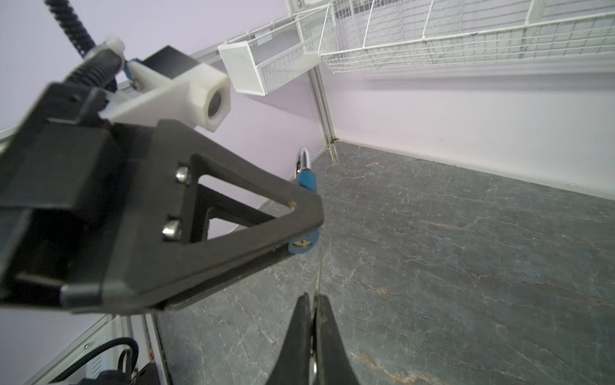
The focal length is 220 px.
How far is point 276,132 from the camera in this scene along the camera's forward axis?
0.709 metres

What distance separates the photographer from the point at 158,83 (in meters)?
0.126

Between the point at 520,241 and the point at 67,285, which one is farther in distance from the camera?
the point at 520,241

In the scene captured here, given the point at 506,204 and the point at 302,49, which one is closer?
the point at 506,204

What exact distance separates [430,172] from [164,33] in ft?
2.236

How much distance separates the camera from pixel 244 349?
0.379 m

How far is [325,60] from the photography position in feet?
1.597

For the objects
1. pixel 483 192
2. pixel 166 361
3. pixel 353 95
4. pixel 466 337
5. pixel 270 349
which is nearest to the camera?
pixel 466 337

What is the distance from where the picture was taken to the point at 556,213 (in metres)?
0.387

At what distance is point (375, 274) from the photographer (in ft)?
1.332

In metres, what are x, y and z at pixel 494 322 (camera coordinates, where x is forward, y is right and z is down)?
(0.305, 0.259, 0.182)

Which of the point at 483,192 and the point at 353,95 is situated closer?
the point at 483,192

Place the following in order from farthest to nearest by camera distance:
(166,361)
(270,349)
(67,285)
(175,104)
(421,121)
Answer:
(421,121) → (166,361) → (270,349) → (175,104) → (67,285)

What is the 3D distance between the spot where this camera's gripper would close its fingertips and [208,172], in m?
0.073

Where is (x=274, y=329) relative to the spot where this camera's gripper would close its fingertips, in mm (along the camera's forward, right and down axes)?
(295, -64, 192)

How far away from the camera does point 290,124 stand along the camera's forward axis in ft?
2.416

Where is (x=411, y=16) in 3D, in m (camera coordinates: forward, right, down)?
(0.452, 0.210, -0.331)

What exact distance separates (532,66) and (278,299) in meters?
0.620

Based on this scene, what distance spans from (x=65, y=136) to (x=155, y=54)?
3.98 inches

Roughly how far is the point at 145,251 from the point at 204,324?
0.471 meters

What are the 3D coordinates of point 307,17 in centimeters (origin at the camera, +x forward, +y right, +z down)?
(61.0, -1.1, -44.3)

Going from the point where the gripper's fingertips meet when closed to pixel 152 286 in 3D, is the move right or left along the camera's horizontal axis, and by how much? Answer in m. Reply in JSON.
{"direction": "left", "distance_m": 0.047}

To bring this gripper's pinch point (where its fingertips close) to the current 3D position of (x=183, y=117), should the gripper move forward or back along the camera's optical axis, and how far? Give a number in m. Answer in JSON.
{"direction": "forward", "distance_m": 0.044}

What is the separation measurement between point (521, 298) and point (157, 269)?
454mm

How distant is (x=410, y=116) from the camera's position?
599 mm

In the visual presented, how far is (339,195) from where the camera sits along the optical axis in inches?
23.39

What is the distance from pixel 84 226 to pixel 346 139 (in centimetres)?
80.7
